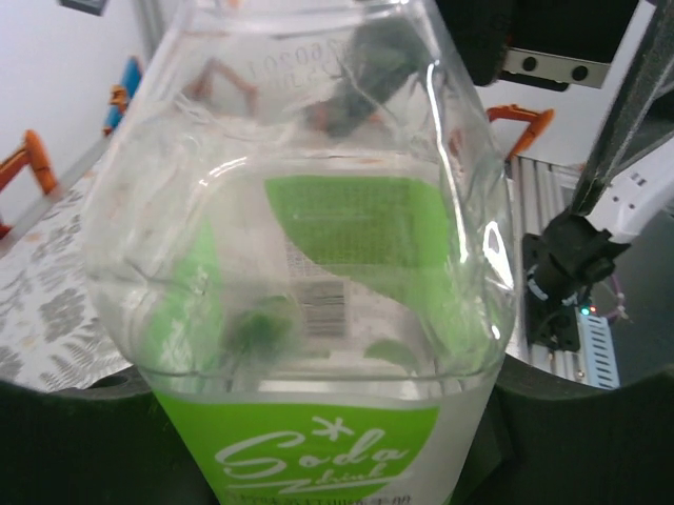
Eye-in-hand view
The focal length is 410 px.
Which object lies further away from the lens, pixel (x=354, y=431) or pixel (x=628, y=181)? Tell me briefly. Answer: Pixel (x=628, y=181) is further.
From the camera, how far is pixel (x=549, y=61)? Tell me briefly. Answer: The depth is 6.9 inches.
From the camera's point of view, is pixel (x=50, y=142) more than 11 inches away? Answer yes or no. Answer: yes
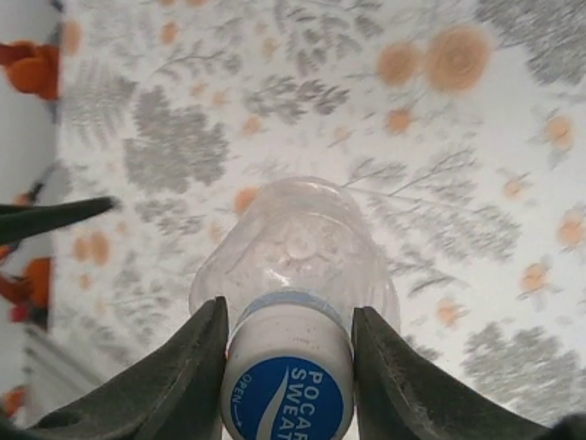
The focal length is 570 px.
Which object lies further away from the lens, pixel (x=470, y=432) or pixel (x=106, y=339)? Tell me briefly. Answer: Pixel (x=106, y=339) is further.
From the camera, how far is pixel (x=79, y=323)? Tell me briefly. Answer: The depth is 27.0 inches.
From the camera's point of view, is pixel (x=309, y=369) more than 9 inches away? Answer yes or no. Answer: no
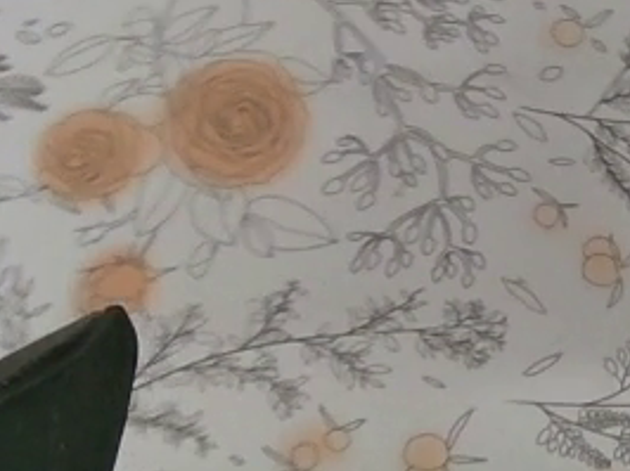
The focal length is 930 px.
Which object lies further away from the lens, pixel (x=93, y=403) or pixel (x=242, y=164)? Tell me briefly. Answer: Pixel (x=242, y=164) is further.
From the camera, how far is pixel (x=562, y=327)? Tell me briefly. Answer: The depth is 9.3 inches.
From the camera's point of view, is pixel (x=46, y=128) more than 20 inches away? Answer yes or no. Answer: no
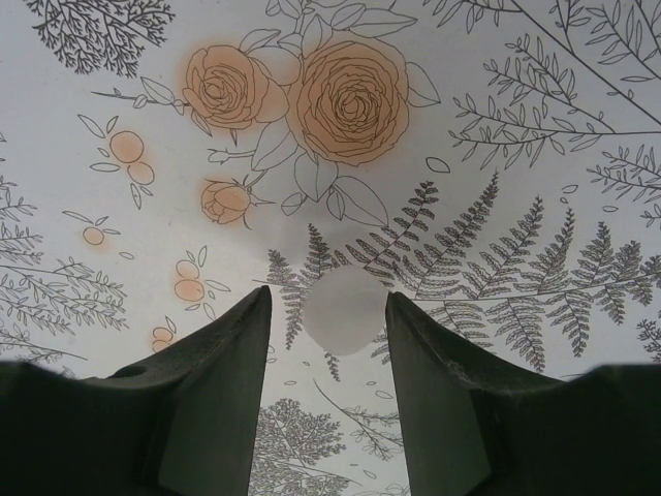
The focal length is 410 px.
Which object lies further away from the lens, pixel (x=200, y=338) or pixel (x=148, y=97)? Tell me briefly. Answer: Pixel (x=148, y=97) is further.
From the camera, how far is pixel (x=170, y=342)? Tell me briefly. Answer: The depth is 7.2 inches.
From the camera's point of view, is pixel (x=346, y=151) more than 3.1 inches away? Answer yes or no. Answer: yes
